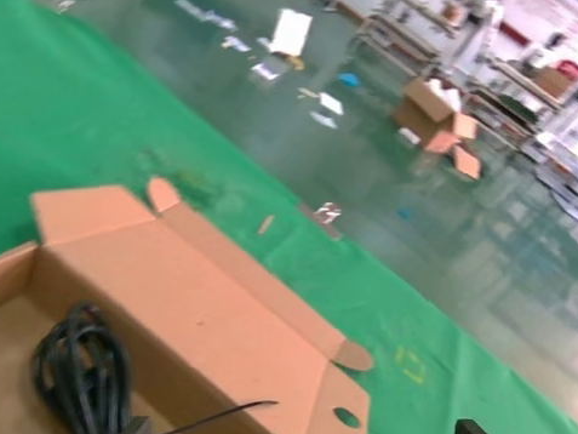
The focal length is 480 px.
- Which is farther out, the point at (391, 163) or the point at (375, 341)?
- the point at (391, 163)
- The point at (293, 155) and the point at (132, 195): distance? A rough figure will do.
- about 2.2 meters
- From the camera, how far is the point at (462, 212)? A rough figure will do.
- about 3.6 meters
